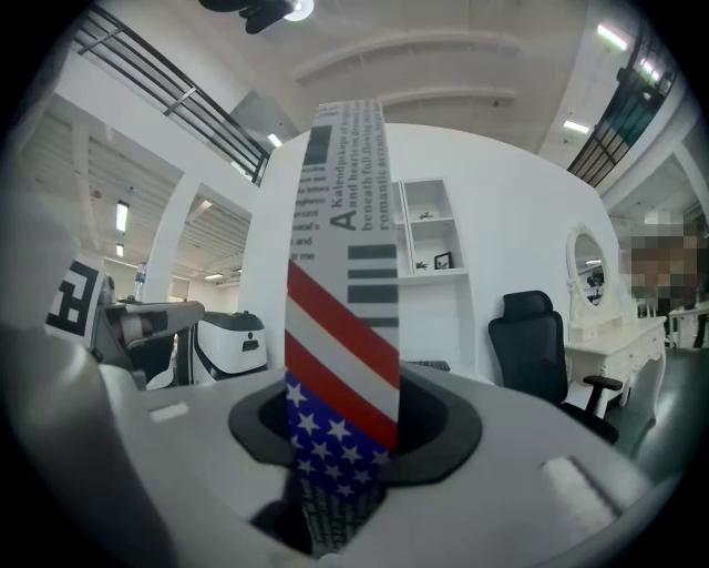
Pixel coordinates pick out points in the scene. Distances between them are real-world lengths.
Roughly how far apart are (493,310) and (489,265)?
285 millimetres

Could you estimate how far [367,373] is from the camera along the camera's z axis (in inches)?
2.54

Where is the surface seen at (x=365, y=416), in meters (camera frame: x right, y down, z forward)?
(0.004, 0.059, 0.061)

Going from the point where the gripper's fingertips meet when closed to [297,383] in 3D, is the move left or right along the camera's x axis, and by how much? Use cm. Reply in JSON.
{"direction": "left", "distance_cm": 1.9}

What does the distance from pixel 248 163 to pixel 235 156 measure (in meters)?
0.298

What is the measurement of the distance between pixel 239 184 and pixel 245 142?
0.945 m

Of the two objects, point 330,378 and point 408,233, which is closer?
point 330,378

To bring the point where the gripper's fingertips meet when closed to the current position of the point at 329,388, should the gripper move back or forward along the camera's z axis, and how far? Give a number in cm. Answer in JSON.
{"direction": "back", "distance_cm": 4.2}

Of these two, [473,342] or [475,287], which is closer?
[473,342]

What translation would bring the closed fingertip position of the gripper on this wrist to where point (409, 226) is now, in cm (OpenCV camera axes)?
(31.0, -35.9, 78.9)

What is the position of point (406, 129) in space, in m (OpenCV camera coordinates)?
(0.543, -1.637, 1.396)

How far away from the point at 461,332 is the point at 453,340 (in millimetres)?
74

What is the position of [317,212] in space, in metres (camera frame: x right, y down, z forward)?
(-0.019, -0.034, 0.079)

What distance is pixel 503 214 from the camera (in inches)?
36.68

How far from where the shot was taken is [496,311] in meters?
0.843

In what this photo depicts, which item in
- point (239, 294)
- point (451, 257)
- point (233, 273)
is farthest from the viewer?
point (233, 273)

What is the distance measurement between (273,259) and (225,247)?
8.018 ft

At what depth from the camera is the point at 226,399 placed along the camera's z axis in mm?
49

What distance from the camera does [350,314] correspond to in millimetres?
69

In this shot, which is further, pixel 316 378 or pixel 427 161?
pixel 427 161

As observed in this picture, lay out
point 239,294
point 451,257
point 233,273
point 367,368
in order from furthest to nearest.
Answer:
1. point 233,273
2. point 239,294
3. point 451,257
4. point 367,368

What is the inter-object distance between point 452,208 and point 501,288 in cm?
59.2

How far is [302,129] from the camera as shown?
309.0cm

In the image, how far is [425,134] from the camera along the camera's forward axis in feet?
4.268

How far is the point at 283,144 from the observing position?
2133 millimetres

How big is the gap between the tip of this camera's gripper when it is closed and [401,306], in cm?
100.1

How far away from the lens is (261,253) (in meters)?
1.659
